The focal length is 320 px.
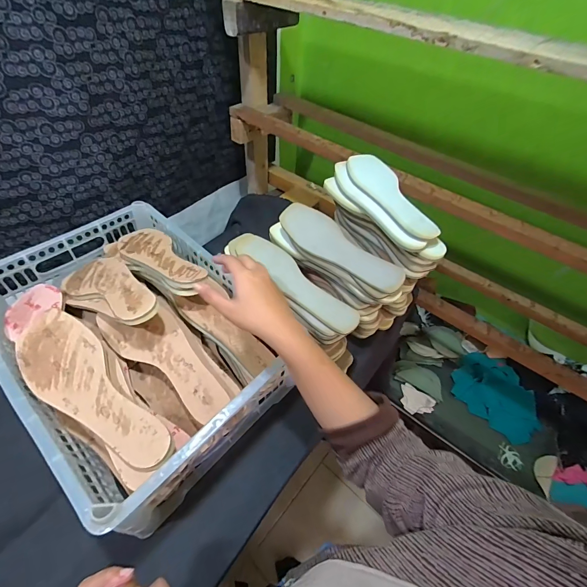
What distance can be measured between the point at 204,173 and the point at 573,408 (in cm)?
116.7

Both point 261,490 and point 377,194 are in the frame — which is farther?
point 377,194

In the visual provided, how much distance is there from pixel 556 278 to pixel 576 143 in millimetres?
354

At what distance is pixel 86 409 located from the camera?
37.1cm

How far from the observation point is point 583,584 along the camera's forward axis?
182 millimetres

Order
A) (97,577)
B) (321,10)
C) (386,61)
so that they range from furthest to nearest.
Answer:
(386,61)
(321,10)
(97,577)

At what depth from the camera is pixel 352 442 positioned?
356 millimetres

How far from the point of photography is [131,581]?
0.868 ft

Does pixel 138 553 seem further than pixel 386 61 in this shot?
No

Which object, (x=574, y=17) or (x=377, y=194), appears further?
(x=574, y=17)

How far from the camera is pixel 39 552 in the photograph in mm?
384

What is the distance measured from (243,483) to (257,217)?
58.3 cm

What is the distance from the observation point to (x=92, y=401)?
37.6cm

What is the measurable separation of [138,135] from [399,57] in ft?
2.60

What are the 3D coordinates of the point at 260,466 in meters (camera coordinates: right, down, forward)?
(-0.051, 0.264, 0.484)

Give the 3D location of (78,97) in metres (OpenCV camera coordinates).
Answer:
(-0.384, -0.349, 0.565)

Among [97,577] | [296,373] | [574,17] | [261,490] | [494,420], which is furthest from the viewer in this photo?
[494,420]

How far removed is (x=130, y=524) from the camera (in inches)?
14.00

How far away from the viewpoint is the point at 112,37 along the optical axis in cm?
57.0

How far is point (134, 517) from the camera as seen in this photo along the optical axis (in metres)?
0.36

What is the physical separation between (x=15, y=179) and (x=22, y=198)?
36 mm

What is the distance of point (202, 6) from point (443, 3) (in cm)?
57.4

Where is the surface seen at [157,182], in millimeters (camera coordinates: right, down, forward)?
(-341, -276, 793)
